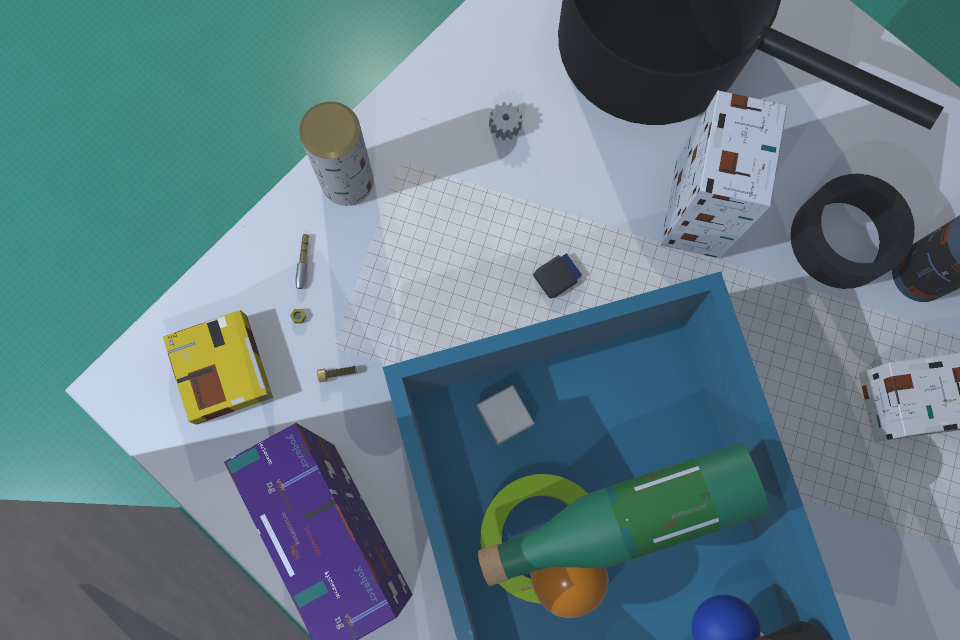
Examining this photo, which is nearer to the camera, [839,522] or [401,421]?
[401,421]

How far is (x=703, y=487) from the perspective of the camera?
74.1 cm

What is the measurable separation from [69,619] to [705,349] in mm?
640

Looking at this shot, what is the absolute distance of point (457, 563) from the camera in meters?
0.88

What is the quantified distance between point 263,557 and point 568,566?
0.962ft

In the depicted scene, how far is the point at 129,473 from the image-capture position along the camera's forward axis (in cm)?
162.7

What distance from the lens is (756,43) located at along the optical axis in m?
0.87

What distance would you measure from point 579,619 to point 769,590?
0.18 metres

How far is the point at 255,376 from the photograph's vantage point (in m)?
0.88

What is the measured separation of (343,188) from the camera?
2.939 feet

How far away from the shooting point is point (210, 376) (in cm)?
88.3

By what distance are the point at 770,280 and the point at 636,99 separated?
22.2cm

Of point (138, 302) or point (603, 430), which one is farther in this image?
point (138, 302)

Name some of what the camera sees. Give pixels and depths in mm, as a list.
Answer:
- bolt [334, 373]: 905 mm

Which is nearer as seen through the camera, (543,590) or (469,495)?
(543,590)

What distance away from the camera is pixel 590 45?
0.88 meters

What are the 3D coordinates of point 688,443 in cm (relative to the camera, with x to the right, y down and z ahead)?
(19.8, 11.7, 90.2)

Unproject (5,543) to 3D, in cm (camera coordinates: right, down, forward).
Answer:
(-45.6, 21.5, 91.4)
